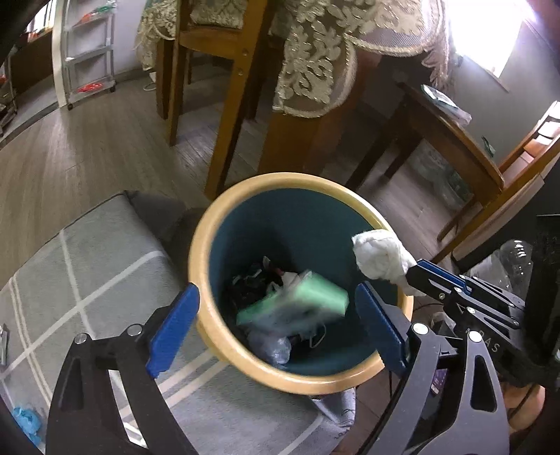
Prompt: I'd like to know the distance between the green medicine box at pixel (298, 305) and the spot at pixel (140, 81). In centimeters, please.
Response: 152.9 centimeters.

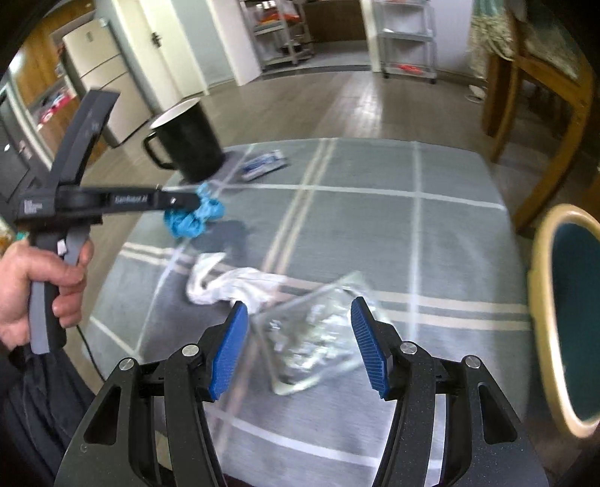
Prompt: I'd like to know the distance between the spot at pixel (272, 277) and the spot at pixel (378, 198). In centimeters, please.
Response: 13.4 centimeters.

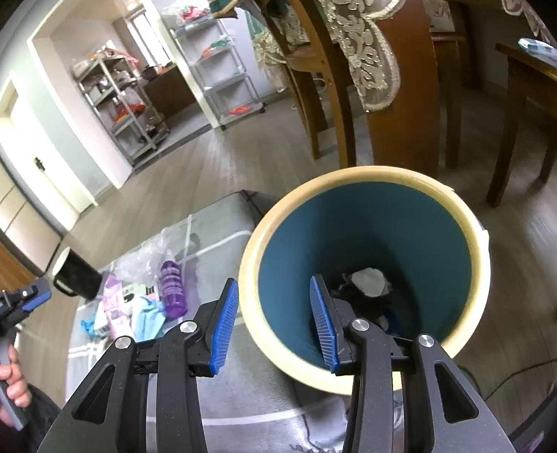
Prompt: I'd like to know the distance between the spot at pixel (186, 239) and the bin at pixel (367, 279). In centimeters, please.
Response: 31.7 centimeters.

